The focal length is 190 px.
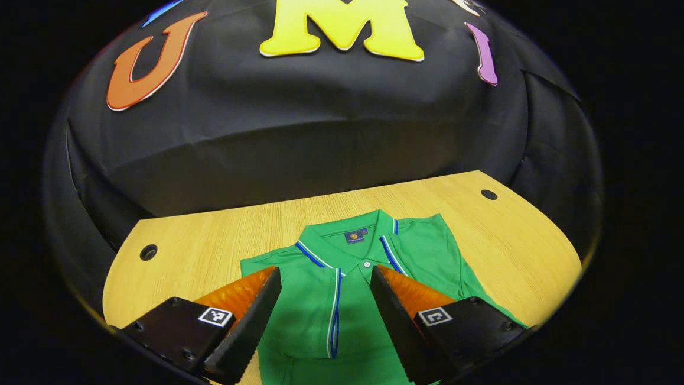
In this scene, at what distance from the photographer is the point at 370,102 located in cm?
31.6

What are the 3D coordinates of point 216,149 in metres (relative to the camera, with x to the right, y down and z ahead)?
(-0.227, -0.091, 0.281)

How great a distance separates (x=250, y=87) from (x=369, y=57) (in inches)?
8.91

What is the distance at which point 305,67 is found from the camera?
25.5 cm

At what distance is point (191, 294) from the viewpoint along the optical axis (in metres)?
0.159

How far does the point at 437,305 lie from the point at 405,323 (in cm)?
2.5

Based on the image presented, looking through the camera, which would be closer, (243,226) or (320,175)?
(243,226)

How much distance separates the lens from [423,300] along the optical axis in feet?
0.291

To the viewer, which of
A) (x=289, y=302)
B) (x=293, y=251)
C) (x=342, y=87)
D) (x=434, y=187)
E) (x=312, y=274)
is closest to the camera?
(x=289, y=302)

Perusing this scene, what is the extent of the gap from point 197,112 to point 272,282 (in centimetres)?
34.0

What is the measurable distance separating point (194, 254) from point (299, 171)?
26.4cm

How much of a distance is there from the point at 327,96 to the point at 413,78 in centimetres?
19.1

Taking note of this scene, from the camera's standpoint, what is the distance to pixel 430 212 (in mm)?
341

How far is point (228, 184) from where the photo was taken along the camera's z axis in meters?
0.327

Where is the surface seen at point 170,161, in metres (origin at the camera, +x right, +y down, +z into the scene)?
(-0.337, -0.073, 0.252)

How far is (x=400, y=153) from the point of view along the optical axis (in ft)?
1.311

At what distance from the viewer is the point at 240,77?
23.3 cm

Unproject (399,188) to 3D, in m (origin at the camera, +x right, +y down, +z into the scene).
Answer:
(0.133, -0.010, 0.422)

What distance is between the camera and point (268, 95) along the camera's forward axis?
0.868 ft

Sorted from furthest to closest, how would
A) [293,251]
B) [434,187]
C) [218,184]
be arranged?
[434,187], [218,184], [293,251]

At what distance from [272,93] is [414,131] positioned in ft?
0.981

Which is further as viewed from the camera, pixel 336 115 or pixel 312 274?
pixel 336 115
